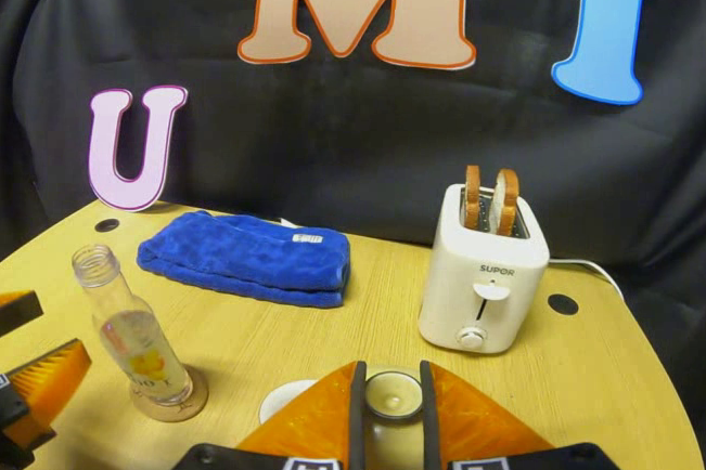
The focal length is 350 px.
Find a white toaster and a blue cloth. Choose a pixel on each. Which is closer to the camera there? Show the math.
White toaster: at (484, 264), depth ≈ 33.5 cm
Blue cloth: at (243, 256), depth ≈ 48.4 cm
Depths: 33.5 < 48.4
Closer: white toaster
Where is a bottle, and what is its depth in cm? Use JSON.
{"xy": [127, 326], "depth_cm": 19.9}
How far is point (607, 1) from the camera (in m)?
0.36
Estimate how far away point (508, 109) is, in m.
0.49
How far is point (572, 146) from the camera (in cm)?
49.3
